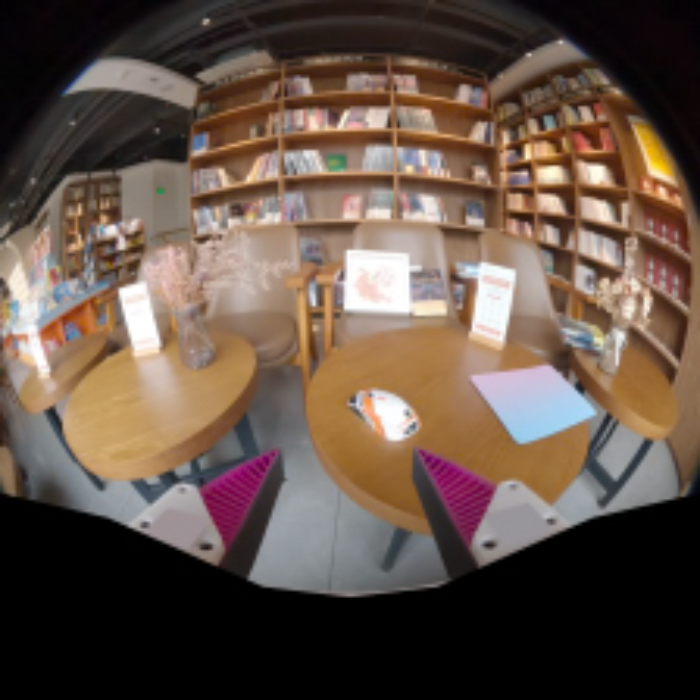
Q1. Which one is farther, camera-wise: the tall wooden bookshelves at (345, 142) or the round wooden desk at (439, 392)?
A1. The tall wooden bookshelves

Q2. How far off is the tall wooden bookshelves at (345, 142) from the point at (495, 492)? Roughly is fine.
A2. 237 cm

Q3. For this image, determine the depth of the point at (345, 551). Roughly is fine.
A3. 66 cm

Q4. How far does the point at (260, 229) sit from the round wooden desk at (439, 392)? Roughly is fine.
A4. 115 cm

